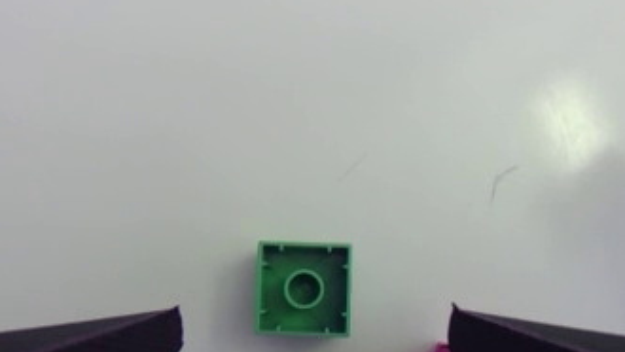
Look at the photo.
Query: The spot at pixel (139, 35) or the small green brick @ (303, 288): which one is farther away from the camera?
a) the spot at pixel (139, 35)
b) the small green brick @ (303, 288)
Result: a
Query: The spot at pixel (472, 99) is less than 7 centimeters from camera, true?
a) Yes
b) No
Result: b
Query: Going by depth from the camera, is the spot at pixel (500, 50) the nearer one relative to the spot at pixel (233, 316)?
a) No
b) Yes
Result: a
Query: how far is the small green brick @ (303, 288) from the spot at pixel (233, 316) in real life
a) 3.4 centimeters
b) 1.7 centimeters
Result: a
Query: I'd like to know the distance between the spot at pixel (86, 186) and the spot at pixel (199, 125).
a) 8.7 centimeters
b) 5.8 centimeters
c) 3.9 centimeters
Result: b
